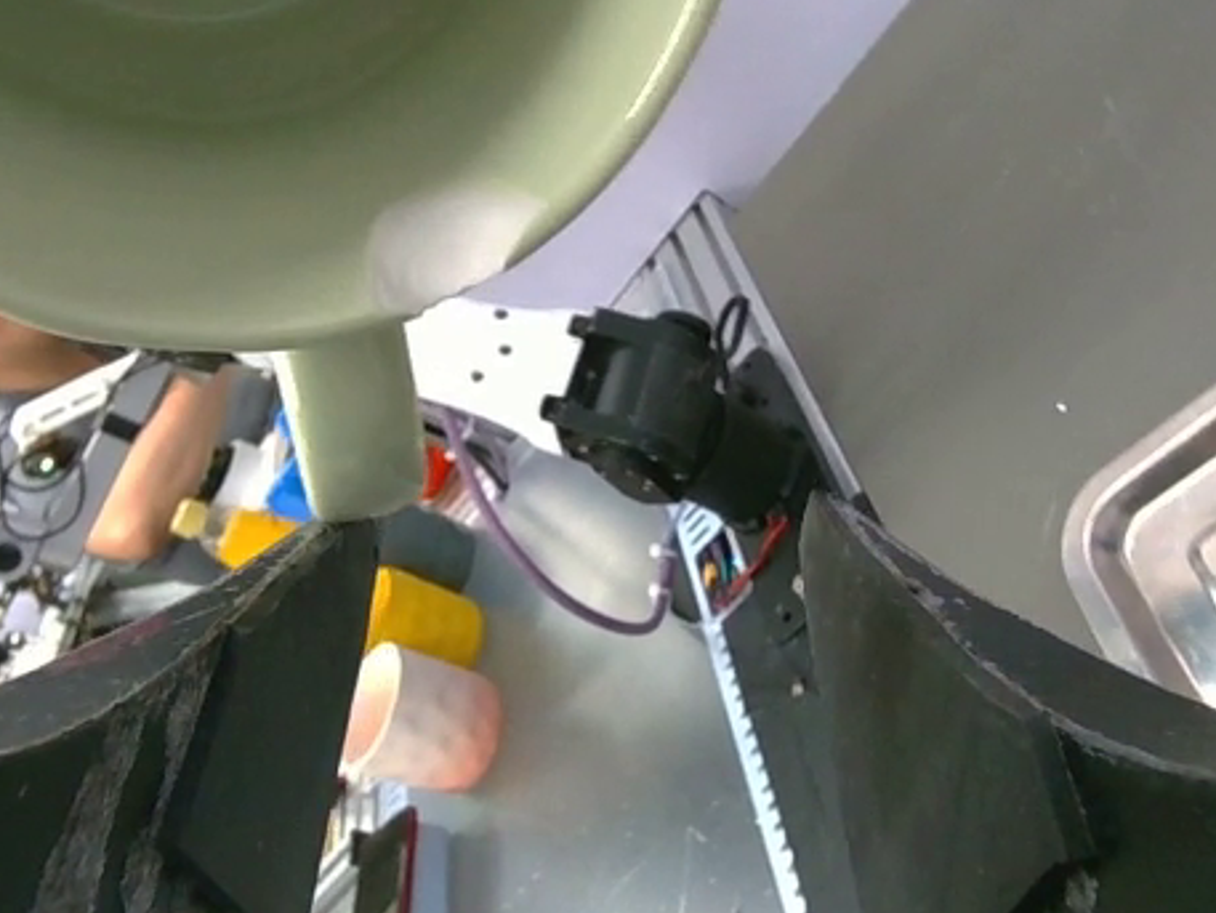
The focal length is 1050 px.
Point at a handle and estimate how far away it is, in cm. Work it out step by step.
Pixel: (355, 413)
Edges: (294, 439), (416, 412)
Size in the image = sqrt((416 - 294)^2 + (439 - 412)^2) = 125 px
Physical size ≈ 1.4 cm
Distance from the camera = focal length * physical size / size in the image = 1050 * 1.4 / 125 = 11.8 cm
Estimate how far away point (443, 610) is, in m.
0.798
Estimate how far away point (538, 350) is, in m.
0.530
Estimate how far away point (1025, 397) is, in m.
0.486
